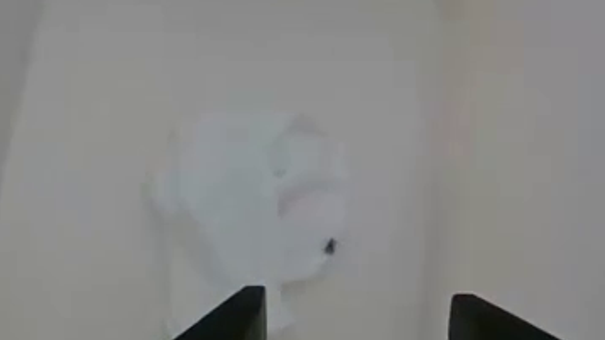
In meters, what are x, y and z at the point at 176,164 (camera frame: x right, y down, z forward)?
(-0.077, -0.002, 0.336)

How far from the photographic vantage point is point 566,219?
234mm

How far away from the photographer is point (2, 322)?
0.303 m

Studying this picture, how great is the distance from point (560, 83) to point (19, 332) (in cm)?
31.2

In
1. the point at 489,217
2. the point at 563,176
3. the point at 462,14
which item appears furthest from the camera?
the point at 462,14

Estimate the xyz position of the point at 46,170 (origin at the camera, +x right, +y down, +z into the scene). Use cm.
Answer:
(-15.2, 0.1, 32.6)

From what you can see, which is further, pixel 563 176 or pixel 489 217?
pixel 489 217

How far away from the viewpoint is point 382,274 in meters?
0.337

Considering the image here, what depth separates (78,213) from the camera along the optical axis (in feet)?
1.059

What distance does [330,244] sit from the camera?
0.334 m

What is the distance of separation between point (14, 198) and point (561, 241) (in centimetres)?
29.5

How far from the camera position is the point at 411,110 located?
0.365 metres

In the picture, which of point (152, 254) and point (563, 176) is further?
point (152, 254)

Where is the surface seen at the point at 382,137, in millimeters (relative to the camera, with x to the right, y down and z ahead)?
(52, -20, 358)

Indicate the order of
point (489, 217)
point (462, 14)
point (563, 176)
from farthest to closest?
1. point (462, 14)
2. point (489, 217)
3. point (563, 176)

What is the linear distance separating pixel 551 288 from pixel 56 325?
0.862ft

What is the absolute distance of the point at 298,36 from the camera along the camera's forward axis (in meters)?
0.367

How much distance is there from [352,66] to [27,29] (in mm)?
202

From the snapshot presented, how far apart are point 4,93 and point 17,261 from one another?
0.100 metres

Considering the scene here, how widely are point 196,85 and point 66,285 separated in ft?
0.469

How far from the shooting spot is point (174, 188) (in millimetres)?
333

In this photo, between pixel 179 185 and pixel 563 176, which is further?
pixel 179 185

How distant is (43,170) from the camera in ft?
1.070
